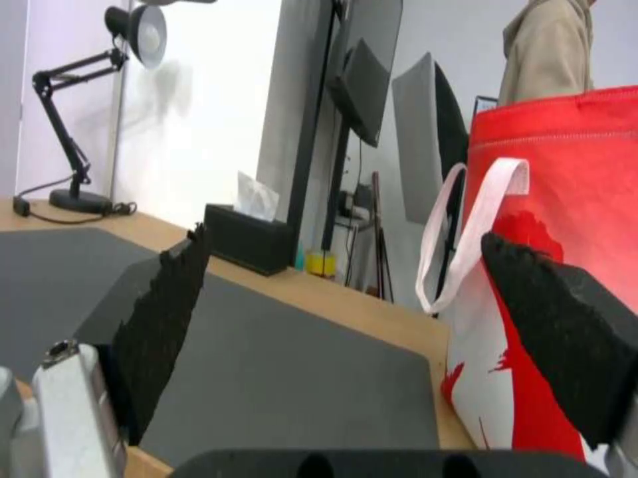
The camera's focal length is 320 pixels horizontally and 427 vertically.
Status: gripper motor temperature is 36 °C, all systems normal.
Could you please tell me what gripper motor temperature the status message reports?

The status message reports a gripper motor temperature of 36 °C.

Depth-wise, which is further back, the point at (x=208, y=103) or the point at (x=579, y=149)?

the point at (x=208, y=103)

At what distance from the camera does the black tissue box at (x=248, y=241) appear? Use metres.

0.822 meters

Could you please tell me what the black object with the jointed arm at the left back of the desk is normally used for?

It is a desk lamp, normally used to light up a work area.

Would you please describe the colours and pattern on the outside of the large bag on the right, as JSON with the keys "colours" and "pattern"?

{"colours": ["red", "white"], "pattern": "large red areas with irregular, splash-like edges against white"}

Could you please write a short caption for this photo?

A robot gripper reaches over a desk beside a large bag, with a lamp in the background.

